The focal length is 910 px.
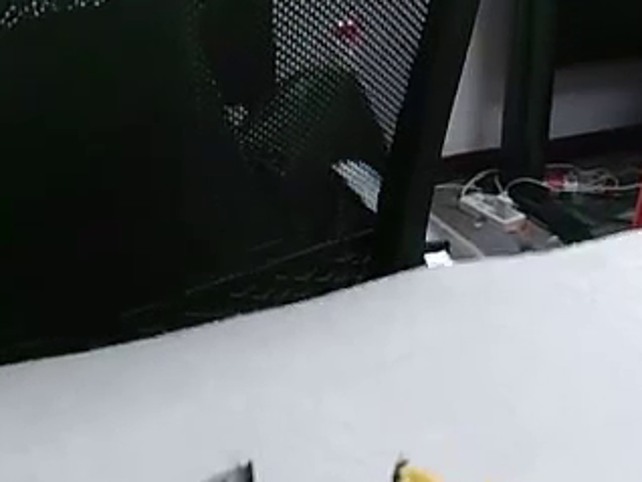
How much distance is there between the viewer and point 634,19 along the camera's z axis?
221.5 cm

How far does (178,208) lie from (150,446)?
0.778 ft

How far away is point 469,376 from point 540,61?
1.96m

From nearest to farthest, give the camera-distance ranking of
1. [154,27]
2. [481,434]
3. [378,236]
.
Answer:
[481,434], [154,27], [378,236]

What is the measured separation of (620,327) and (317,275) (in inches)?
11.64

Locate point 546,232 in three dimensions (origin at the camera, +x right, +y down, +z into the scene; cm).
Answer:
(49.6, -1.8, 199.9)

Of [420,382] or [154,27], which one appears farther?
[154,27]

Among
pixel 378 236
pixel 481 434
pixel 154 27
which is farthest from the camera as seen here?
pixel 378 236

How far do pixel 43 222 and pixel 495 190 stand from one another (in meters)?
1.82

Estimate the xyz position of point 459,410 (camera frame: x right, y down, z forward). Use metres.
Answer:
(0.049, 0.060, 0.320)

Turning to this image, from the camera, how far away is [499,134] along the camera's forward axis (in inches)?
93.19

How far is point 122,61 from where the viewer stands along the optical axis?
1.537 ft

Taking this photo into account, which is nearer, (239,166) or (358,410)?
(358,410)

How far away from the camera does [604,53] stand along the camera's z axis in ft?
7.34

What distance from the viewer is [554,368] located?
1.109 ft

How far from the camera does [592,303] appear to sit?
0.38 metres

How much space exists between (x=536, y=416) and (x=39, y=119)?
11.62 inches

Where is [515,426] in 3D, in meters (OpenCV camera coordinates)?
(0.067, 0.064, 0.309)

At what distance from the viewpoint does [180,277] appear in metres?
0.56

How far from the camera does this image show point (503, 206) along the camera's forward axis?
7.027 feet

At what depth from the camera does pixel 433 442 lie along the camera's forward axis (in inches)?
12.04

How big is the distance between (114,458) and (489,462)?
0.13 metres
